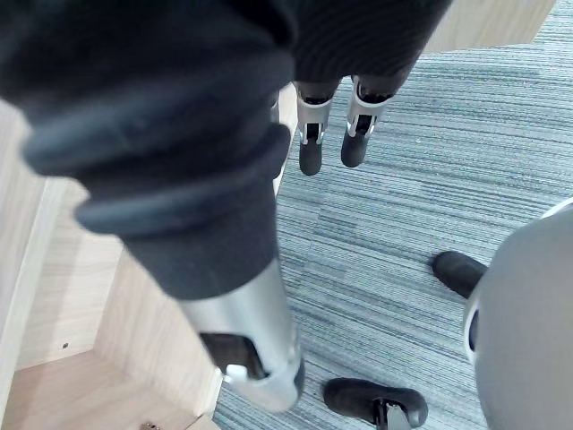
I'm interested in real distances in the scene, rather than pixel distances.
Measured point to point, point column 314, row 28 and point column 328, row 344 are 61.2 cm apart.
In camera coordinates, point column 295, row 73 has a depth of 6.8 cm.
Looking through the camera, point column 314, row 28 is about 6.1 cm away.
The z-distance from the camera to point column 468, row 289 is 48.5 cm.
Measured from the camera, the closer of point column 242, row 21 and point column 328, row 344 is point column 242, row 21.
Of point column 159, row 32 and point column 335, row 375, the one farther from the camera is point column 335, row 375.
